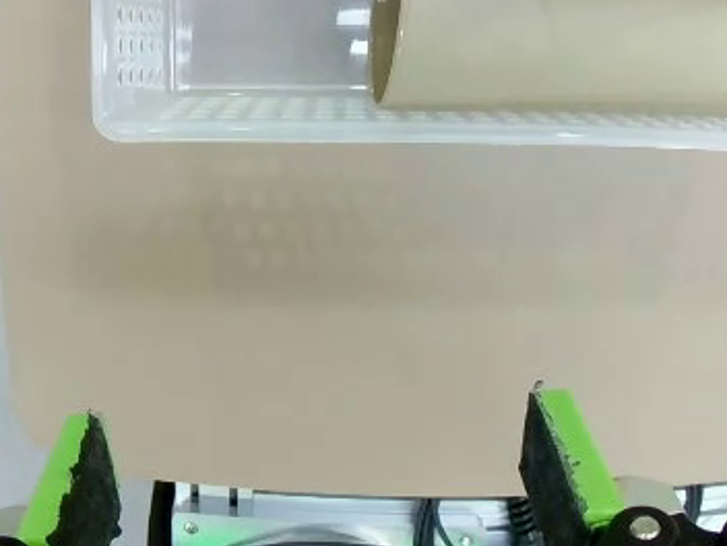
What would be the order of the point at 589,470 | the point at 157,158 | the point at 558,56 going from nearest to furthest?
1. the point at 589,470
2. the point at 558,56
3. the point at 157,158

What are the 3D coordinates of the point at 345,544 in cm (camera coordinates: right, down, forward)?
(-1.0, 20.3, 53.6)

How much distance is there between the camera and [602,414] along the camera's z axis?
1.247 feet

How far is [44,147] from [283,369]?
0.523 ft

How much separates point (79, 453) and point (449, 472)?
0.30 metres

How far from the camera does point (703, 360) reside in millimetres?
374

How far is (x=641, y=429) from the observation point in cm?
38.4

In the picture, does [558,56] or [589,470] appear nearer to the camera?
[589,470]

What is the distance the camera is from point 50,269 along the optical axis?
1.151ft

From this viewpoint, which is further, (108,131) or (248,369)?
(248,369)

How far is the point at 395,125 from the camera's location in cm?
27.1

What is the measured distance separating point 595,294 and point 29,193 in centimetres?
28.3

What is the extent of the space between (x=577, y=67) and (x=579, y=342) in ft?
0.53

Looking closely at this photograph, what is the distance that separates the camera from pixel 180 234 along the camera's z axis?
0.35 metres

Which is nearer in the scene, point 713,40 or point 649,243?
point 713,40

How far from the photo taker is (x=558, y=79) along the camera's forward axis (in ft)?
0.83

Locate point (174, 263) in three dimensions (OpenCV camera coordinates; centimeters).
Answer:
(-9.0, -0.4, 35.0)

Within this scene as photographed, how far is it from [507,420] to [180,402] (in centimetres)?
16.7

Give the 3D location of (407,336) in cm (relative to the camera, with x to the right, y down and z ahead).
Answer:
(2.2, 3.1, 36.3)

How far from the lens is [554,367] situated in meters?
0.37

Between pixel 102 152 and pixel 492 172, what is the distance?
0.18 m

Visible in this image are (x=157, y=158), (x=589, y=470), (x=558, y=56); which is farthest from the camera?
(x=157, y=158)

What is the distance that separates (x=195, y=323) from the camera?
14.15 inches
